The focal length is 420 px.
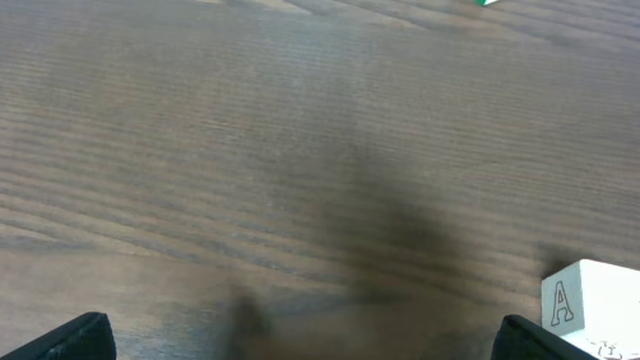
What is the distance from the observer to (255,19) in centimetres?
27.3

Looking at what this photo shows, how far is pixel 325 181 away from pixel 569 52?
0.625ft

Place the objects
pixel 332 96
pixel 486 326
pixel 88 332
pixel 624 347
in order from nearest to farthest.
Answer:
1. pixel 88 332
2. pixel 624 347
3. pixel 486 326
4. pixel 332 96

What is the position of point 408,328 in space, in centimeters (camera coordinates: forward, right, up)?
(17.8, 3.8, -6.4)

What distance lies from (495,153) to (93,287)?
211 millimetres

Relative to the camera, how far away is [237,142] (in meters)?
0.22

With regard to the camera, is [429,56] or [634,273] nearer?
[634,273]

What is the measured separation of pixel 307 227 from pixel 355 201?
0.03 meters

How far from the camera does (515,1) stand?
0.30 m

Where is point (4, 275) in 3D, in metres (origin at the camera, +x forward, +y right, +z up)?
(0.175, -0.141, -0.042)

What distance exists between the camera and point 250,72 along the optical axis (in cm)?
24.8

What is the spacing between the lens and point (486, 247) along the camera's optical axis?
0.20m

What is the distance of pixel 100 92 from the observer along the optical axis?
23.2cm

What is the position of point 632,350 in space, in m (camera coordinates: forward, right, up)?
(0.154, 0.114, -0.062)

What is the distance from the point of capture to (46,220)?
0.19 metres

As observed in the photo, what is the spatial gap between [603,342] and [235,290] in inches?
5.71

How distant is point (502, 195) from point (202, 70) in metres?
0.18

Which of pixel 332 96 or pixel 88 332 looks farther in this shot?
pixel 332 96

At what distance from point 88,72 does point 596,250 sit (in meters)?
0.29

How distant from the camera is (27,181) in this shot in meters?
0.20

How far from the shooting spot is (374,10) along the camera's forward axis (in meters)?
0.28

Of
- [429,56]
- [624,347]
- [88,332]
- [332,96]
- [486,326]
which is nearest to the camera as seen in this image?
[88,332]

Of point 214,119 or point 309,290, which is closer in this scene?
point 309,290
